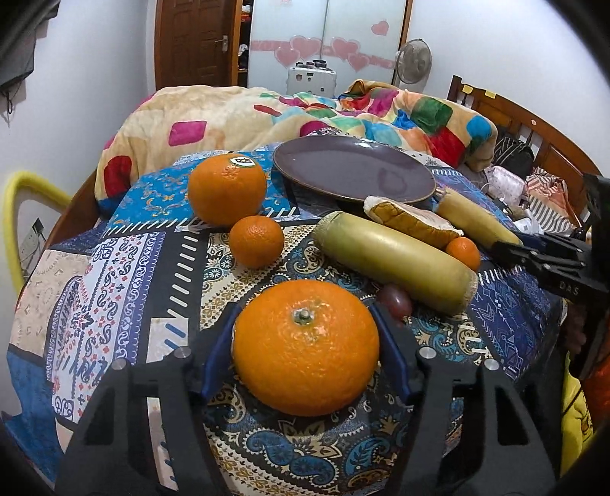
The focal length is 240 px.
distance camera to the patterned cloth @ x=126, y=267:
14 cm.
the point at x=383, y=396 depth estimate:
10 cm.
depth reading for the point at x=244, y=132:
47 cm.
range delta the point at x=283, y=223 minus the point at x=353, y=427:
11 cm.
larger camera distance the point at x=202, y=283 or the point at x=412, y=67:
The point at x=412, y=67.
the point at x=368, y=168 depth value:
28 cm.
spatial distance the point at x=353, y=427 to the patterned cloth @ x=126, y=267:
19 cm.
